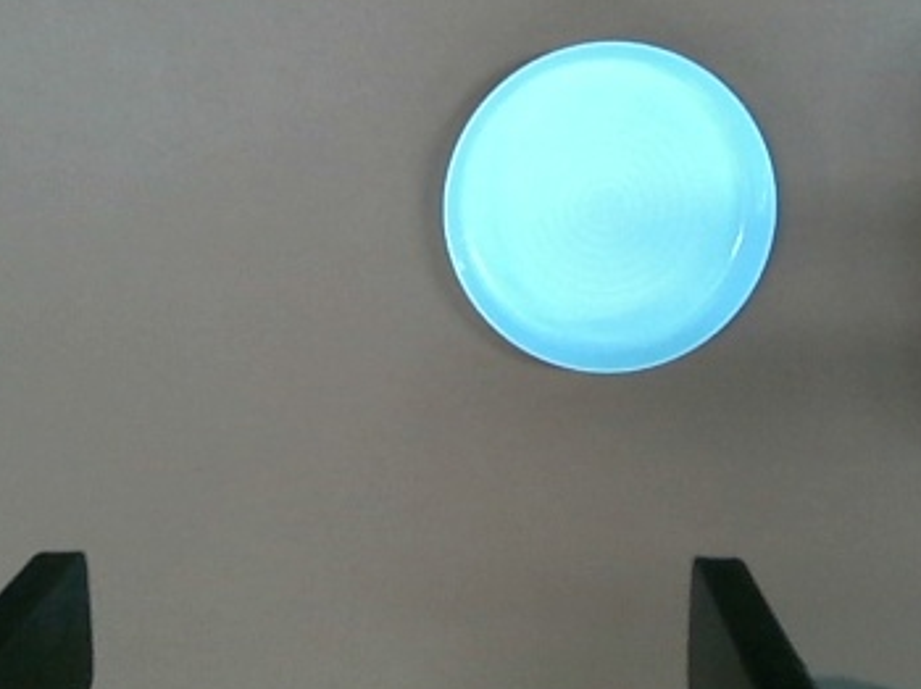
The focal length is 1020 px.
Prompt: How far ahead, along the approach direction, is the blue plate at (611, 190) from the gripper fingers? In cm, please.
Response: That'd be 42.6 cm.

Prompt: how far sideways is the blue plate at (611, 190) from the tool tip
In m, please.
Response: 0.100 m right, roughly.

